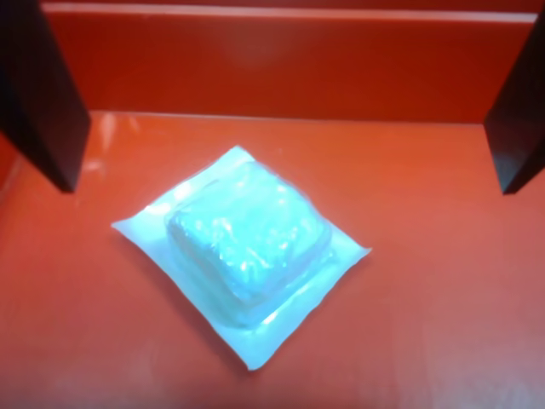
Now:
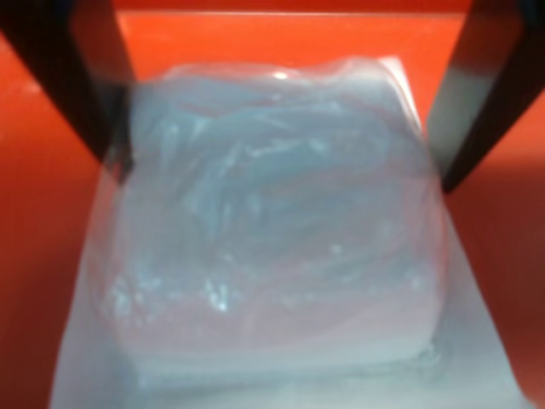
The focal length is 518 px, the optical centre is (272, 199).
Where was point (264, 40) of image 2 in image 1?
[221, 135]
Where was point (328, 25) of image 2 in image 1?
[256, 125]
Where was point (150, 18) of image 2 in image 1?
[150, 118]
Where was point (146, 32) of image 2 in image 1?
[150, 129]
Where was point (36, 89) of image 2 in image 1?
[91, 169]
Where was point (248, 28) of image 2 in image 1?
[211, 126]
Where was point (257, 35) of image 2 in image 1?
[217, 131]
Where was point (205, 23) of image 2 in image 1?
[185, 122]
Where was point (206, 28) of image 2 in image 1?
[186, 126]
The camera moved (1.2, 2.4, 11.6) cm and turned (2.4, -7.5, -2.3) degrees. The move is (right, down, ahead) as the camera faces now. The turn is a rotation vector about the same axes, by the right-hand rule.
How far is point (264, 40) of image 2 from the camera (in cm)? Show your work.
Match in image 1: (221, 135)
Lens distortion: small
Corrected for the turn = (221, 135) rotated by (-2.4, 7.5, 2.3) degrees = (291, 157)
Disparity in y = 157 − 40 = 117 px
Pixels from centre = 157 − 199 = -42 px
Depth = (focal length × move down − pixels from centre × move ahead) / disparity = (518 × 2.4 − (-42) × 11.6) / 117 = (1243.2 − (-487.2)) / 117 = 1730.4 / 117 = 14.8 cm
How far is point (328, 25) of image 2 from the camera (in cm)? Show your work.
Match in image 1: (256, 125)
Lens distortion: small
Corrected for the turn = (256, 125) rotated by (-2.4, 7.5, 2.3) degrees = (326, 148)
Disparity in y = 148 − 25 = 123 px
Pixels from centre = 148 − 199 = -51 px
Depth = (focal length × move down − pixels from centre × move ahead) / disparity = (518 × 2.4 − (-51) × 11.6) / 123 = (1243.2 − (-591.6)) / 123 = 1834.8 / 123 = 14.9 cm
